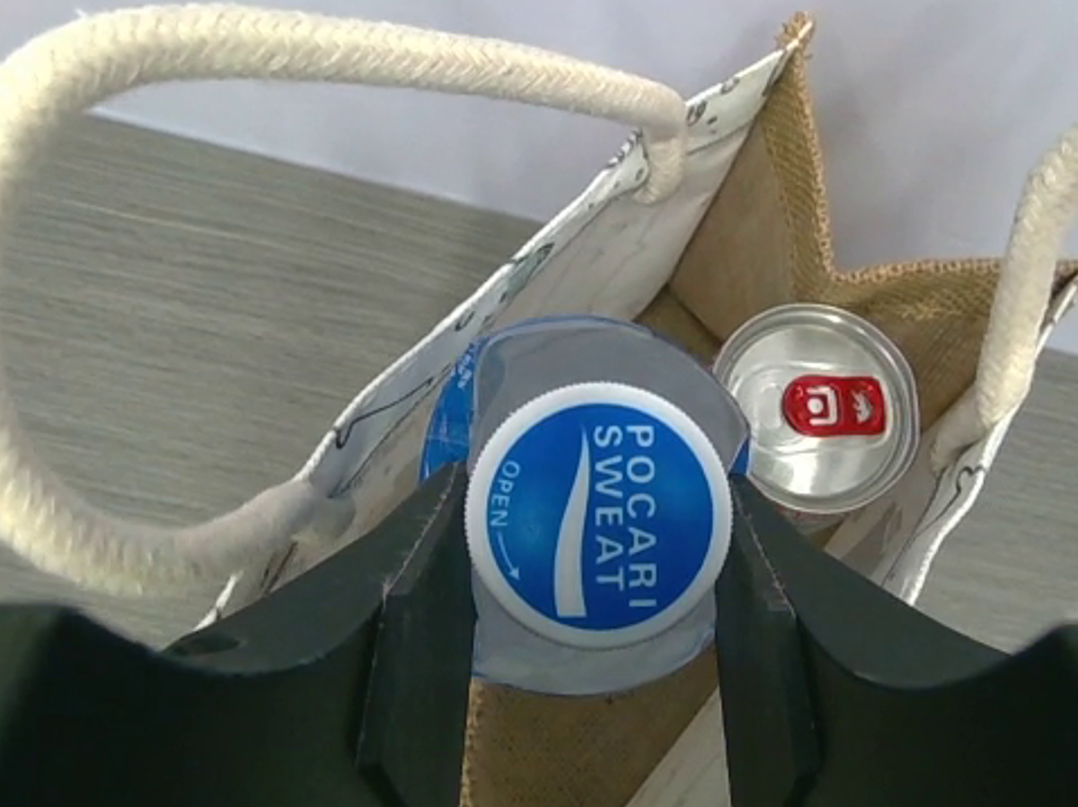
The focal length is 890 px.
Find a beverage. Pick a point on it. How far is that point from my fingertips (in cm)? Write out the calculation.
Where the fingertips would meet: at (600, 495), depth ≈ 14.9 cm
Beverage: at (601, 440), depth ≈ 11.6 cm
Forward = object depth - fingertip depth = 11.6 - 14.9 = -3.3 cm
Right of the fingertips ≈ 0.1 cm
Down from the fingertips ≈ -1.1 cm
Straight-line distance = √(forward² + right² + down²) = √((-3.3)² + 0.1² + (-1.1)²) = 3.5 cm
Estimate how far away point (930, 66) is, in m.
0.25
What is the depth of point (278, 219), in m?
0.36
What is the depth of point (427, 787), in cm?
10.5
